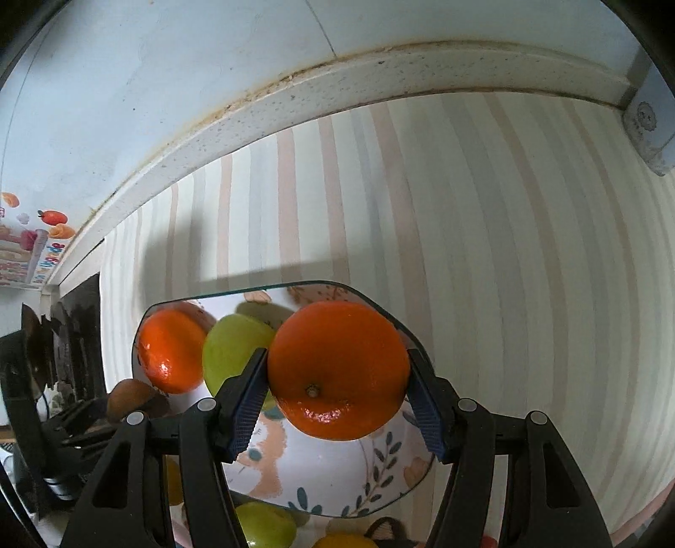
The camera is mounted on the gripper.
Q: How much more remote from the camera is pixel (x=403, y=128) than the orange at (x=338, y=369)? In millimetres, please. A rough figure will do. Don't use digits.
A: Seventy-three millimetres
Q: how far pixel (x=403, y=128) from the orange at (x=338, y=369)
In millimetres, please. A rough figure will do. Don't use digits.
A: One hundred sixty-nine millimetres
Q: Who's farther from the camera here, pixel (x=234, y=444) or pixel (x=263, y=224)?
A: Pixel (x=263, y=224)
Q: How long would a straight line from pixel (x=159, y=314) to pixel (x=545, y=327) be? In millimetres, please. A rough figure will do. Don't use digits.
A: Two hundred sixty-one millimetres
Q: How much is the distance from pixel (x=234, y=444) to pixel (x=263, y=224)? In millimetres, please. A rough figure will do. Don't use digits.
A: One hundred sixty-one millimetres
Q: Depth reading at pixel (x=331, y=379)? In millimetres, please. A rough figure will do. Don't use digits.
A: Eighty-eight millimetres
Q: What is the depth value of pixel (x=315, y=363)? In millimetres, please. A rough figure will do. Don't use digits.
A: Ninety millimetres
Q: distance from pixel (x=331, y=379) to pixel (x=315, y=363)? In millimetres, please. A rough figure will do. Don't use digits.
A: Eight millimetres
